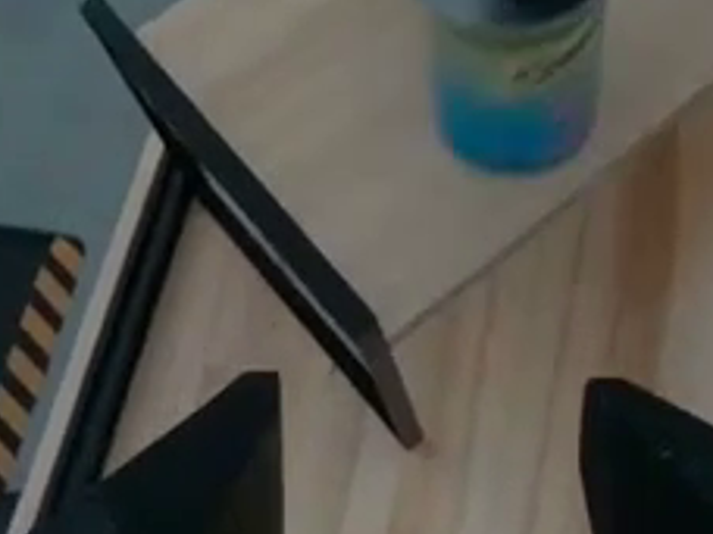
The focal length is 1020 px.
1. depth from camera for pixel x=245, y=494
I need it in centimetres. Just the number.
8.1
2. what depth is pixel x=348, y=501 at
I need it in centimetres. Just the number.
51.2
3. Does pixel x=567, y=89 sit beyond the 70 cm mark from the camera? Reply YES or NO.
NO
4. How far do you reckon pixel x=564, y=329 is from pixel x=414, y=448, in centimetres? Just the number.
10.0
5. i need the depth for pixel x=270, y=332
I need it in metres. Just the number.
0.555
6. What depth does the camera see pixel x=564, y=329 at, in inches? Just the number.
20.9
